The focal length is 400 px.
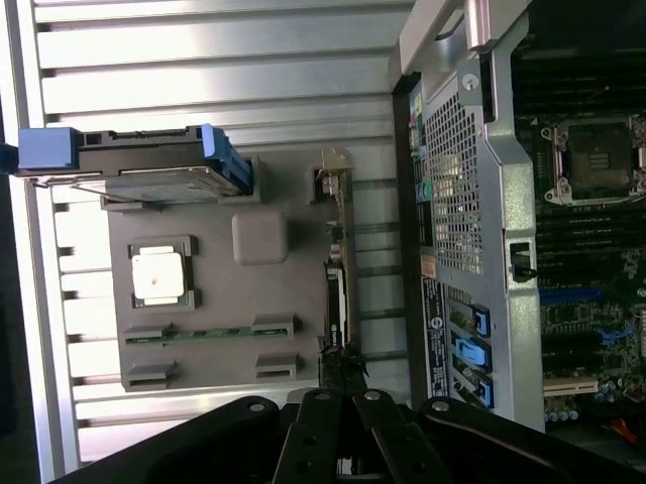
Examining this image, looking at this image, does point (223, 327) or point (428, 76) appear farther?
point (223, 327)

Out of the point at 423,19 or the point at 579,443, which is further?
the point at 579,443

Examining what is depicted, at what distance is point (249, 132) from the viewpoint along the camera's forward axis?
35.8 centimetres

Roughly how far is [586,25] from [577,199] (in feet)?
0.452

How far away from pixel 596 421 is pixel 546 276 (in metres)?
0.132

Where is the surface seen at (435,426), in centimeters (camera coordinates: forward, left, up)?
(9.7, -2.8, -4.4)

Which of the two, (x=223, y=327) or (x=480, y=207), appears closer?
(x=480, y=207)

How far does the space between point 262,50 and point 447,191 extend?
213mm

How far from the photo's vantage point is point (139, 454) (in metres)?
0.080

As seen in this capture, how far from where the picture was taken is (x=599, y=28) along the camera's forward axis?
29.6 cm

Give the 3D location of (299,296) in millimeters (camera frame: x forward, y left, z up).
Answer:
(358, 21, -45)

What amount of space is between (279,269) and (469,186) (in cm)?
18.3

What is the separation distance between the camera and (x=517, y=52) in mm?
332

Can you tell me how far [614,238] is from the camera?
0.349 m

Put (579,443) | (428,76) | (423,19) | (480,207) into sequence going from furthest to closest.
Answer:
1. (579,443)
2. (428,76)
3. (423,19)
4. (480,207)

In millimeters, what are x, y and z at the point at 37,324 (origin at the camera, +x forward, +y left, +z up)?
(357, 259, -71)

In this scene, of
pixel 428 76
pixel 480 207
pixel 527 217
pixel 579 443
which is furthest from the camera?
pixel 579 443

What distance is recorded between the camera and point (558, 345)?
354 millimetres

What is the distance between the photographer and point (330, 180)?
275 mm

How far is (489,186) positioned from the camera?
207 millimetres

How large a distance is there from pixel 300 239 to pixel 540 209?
214mm

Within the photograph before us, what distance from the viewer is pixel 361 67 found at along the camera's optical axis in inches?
14.05

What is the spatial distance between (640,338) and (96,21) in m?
0.566
